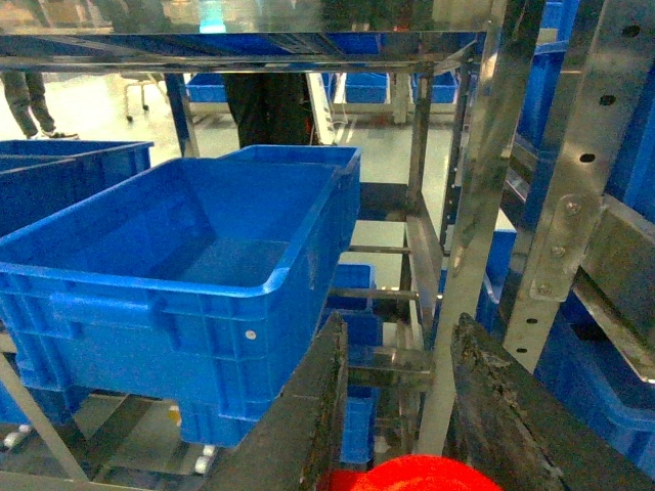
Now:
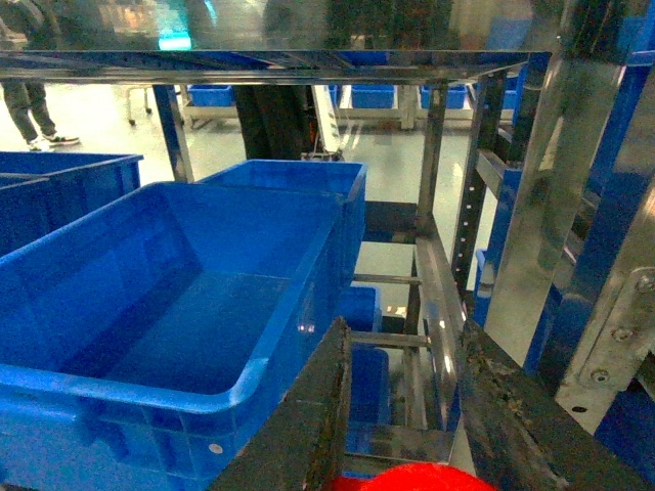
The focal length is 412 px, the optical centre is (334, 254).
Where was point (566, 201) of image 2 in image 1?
[503, 140]
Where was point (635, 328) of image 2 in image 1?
[566, 246]
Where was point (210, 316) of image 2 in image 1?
[226, 272]
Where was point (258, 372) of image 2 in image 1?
[283, 275]
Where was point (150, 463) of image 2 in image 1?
[199, 351]
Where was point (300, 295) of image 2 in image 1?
[309, 233]
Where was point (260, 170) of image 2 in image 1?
[263, 154]
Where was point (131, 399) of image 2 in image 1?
[190, 290]
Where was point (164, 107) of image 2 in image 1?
[176, 97]
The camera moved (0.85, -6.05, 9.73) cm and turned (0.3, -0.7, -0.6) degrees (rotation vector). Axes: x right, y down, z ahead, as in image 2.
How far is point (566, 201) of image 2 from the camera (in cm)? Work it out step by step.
Match in image 1: (503, 140)
Lens distortion: small
Corrected for the turn = (503, 140) rotated by (-0.3, 0.7, 0.6) degrees = (510, 144)
Shift in y = 144 - 201 = -57 px
Pixels from centre = 144 - 254 = -110 px
Depth = (focal length * move down - pixels from centre * move ahead) / shift = (412 * (-6.05) - (-110) * 9.73) / (-57) = (-2492.6 - (-1070.3)) / (-57) = -1422.3 / (-57) = 25.0 cm
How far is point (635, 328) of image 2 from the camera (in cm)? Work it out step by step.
Match in image 1: (566, 246)
Lens distortion: small
Corrected for the turn = (566, 246) rotated by (-0.3, 0.7, 0.6) degrees = (573, 251)
Shift in y = 251 - 328 = -77 px
Pixels from centre = 251 - 254 = -3 px
Depth = (focal length * move down - pixels from centre * move ahead) / shift = (412 * (-6.05) - (-3) * 9.73) / (-77) = (-2492.6 - (-29.19)) / (-77) = -2463.41 / (-77) = 32.0 cm
